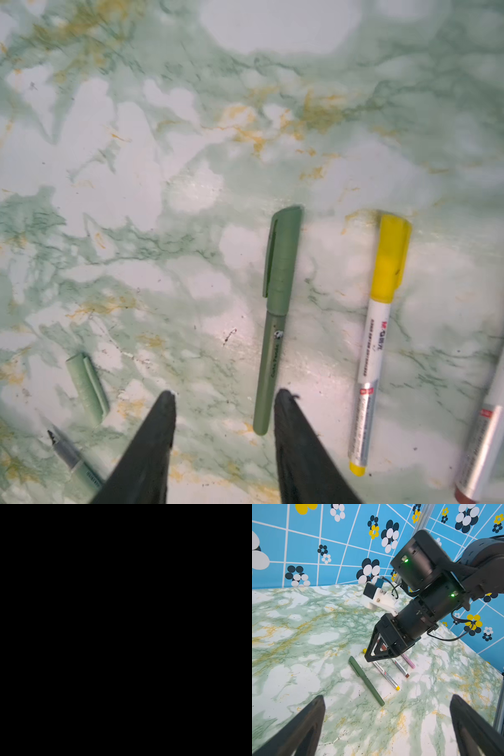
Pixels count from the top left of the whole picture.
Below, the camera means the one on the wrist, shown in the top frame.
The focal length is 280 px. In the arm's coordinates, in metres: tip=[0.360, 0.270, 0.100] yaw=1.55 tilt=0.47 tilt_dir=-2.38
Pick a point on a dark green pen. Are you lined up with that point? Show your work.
Dark green pen: at (274, 322)
Going straight down, the gripper lands at: (264, 318)
Offset right in the picture ≈ 0.007 m
Offset up in the picture ≈ -0.001 m
Picture right, in the arm's axes = (cos(yaw), sin(yaw)) = (cos(1.55), sin(1.55)) = (0.021, 1.000)
Picture up, in the arm's axes = (-sin(yaw), cos(yaw)) = (-1.000, 0.021)
Move = offset right × picture right + offset up × picture up = 0.007 × (0.021, 1.000) + (-0.001) × (-1.000, 0.021) = (0.001, 0.007) m
New position = tip + move = (0.360, 0.270) + (0.001, 0.007) = (0.361, 0.277) m
Distance to move = √(0.001² + 0.007²) = 0.007 m
Lined up (within 0.02 m)? 0.007 < 0.02, so yes
